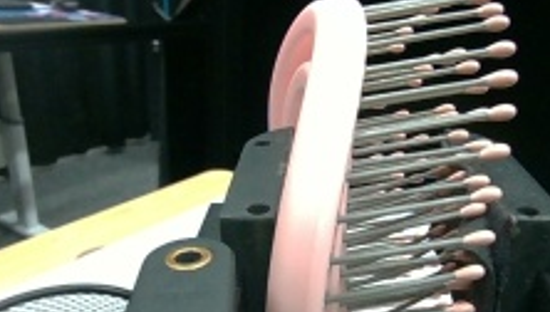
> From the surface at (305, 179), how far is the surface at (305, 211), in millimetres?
5mm.
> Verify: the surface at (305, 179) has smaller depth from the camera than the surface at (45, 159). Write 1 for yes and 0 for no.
1
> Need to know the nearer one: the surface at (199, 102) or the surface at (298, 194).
The surface at (298, 194).
